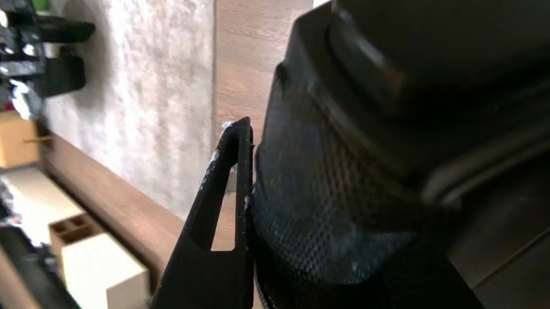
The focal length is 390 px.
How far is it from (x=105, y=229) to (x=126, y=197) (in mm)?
628

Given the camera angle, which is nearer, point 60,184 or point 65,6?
point 65,6

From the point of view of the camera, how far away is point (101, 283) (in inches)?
94.84

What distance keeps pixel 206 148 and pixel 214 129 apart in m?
0.141

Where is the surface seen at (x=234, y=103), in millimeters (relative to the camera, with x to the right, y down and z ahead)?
(-189, -239, 1778)

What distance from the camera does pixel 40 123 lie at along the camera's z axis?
3.478 meters

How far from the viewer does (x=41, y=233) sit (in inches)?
117.42

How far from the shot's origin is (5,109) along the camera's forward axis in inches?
131.95

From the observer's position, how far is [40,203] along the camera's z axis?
310.7cm

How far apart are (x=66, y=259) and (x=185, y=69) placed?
1.726 m

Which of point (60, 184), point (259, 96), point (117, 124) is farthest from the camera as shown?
point (60, 184)

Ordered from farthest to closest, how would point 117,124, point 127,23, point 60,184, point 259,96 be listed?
point 60,184 > point 117,124 > point 127,23 > point 259,96

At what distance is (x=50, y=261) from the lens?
9.737 feet

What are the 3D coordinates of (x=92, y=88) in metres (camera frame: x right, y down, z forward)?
(-1.318, -0.481, 2.692)

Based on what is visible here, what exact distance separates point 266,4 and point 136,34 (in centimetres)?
102.4

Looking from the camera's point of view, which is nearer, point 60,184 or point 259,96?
point 259,96

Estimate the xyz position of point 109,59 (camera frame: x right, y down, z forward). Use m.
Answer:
(-1.086, -0.625, 2.453)

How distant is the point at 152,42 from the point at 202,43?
437 mm

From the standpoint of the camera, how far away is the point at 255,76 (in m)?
1.654

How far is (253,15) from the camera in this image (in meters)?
1.578

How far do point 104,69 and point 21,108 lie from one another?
1.919ft

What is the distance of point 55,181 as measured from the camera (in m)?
3.709

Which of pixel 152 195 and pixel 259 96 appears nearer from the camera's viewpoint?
pixel 259 96
